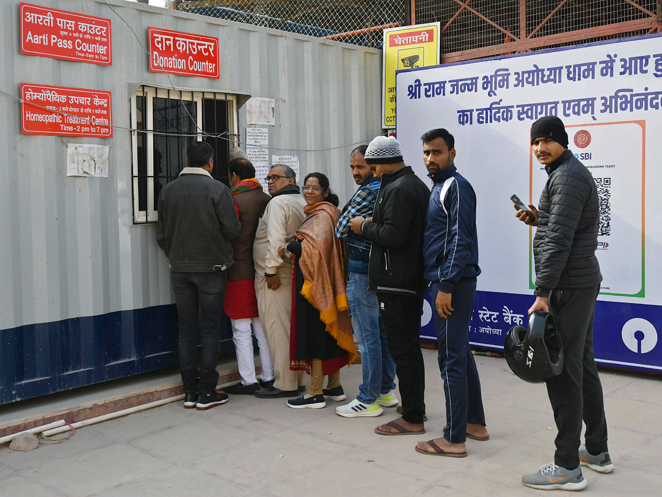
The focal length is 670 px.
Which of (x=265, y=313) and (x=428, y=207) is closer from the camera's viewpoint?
(x=428, y=207)

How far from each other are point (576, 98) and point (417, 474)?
11.5ft

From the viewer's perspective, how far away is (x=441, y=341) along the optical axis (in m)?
3.83

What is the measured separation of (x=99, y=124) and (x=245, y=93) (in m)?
1.36

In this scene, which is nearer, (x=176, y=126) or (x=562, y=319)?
(x=562, y=319)

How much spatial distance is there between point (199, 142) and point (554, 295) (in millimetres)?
2807

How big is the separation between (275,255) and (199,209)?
63cm

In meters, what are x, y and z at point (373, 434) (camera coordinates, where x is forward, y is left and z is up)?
(4.25, -0.27, -1.17)

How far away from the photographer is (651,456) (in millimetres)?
3787

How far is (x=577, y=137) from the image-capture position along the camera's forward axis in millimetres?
5582

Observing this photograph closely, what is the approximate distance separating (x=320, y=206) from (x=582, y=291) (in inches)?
81.7

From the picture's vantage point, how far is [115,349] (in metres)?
5.01

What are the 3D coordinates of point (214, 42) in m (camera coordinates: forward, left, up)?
(5.54, 0.95, 1.69)

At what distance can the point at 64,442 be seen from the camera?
4246mm

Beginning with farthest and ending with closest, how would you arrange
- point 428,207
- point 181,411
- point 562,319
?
point 181,411, point 428,207, point 562,319

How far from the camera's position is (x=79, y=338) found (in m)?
4.79

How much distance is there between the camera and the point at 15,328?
14.6ft

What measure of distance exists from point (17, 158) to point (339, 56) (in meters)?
3.33

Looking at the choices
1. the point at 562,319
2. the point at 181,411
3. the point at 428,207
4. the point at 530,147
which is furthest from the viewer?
the point at 530,147

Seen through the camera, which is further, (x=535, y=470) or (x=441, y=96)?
(x=441, y=96)

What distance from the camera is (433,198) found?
12.7ft

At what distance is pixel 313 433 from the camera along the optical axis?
169 inches

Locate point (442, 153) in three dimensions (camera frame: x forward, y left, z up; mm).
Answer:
(3846, -635, 540)
